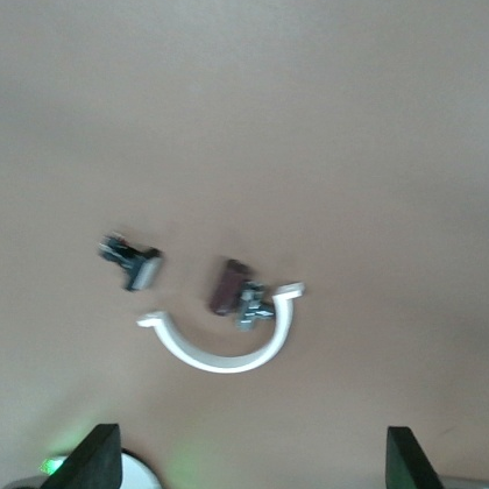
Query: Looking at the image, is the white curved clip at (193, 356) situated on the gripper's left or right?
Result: Looks like left.
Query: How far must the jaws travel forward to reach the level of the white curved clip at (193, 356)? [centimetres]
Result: 39 centimetres.
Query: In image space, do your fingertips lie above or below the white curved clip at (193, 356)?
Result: In the picture, the fingertips are below the white curved clip at (193, 356).
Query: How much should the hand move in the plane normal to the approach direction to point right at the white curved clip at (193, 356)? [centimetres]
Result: The gripper should go 10 centimetres to the left and 6 centimetres down.
